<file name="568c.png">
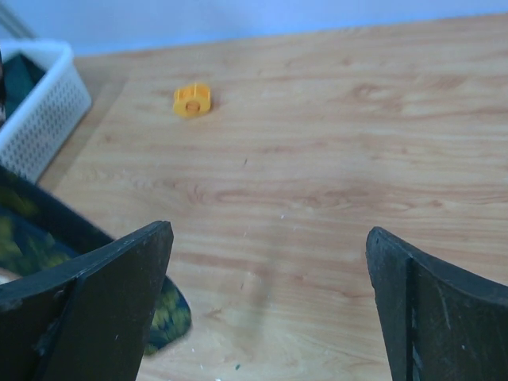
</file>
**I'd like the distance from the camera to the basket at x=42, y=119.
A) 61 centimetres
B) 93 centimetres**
A) 61 centimetres

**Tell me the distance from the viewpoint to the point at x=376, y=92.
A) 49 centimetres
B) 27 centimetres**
A) 49 centimetres

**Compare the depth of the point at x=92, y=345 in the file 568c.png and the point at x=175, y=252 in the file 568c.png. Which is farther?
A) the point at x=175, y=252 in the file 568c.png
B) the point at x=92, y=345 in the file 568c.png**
A) the point at x=175, y=252 in the file 568c.png

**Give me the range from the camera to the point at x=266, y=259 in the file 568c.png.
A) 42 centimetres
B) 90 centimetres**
A) 42 centimetres

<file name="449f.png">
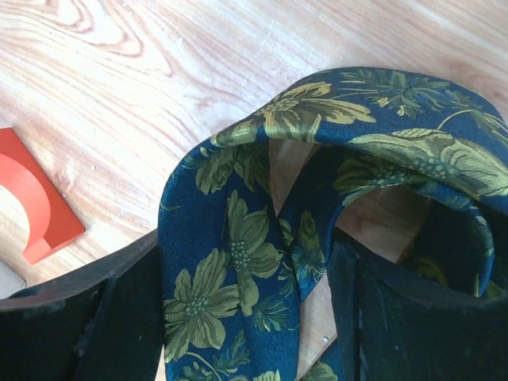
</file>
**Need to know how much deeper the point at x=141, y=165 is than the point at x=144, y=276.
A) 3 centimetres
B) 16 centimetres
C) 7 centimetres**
C) 7 centimetres

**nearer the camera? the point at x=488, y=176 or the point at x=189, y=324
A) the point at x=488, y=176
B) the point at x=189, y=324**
A) the point at x=488, y=176

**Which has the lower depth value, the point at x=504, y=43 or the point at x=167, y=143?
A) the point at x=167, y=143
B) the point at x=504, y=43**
B) the point at x=504, y=43

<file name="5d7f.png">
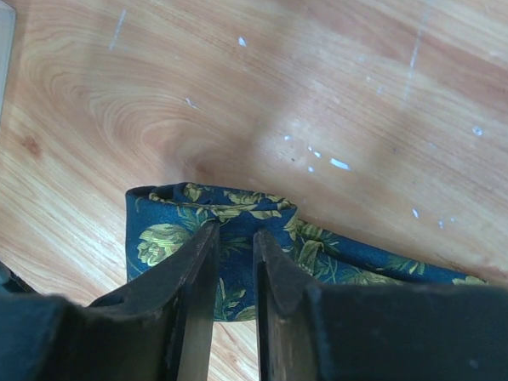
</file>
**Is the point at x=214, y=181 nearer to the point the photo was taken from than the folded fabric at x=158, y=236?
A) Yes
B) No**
B) No

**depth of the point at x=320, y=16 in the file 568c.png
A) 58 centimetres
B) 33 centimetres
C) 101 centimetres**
A) 58 centimetres

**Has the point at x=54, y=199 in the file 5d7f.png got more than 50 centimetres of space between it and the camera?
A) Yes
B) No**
B) No

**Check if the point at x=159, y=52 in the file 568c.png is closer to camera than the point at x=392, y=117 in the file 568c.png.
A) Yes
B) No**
B) No

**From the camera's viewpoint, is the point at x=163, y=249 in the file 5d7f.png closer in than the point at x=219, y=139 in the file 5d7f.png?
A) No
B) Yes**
B) Yes

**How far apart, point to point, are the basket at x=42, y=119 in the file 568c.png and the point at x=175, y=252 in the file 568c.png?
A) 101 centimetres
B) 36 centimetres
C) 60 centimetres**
B) 36 centimetres

